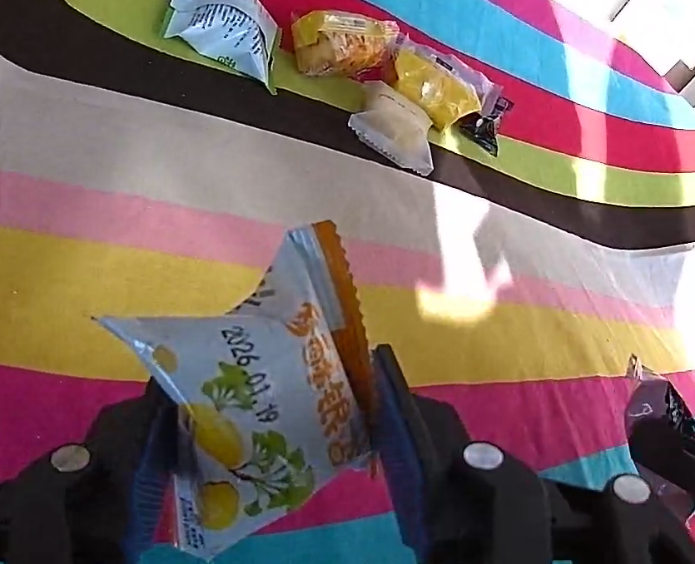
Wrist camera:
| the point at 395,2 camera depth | 344 millimetres. |
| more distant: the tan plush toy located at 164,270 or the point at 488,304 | Not in frame. |
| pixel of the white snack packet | 266,353 |
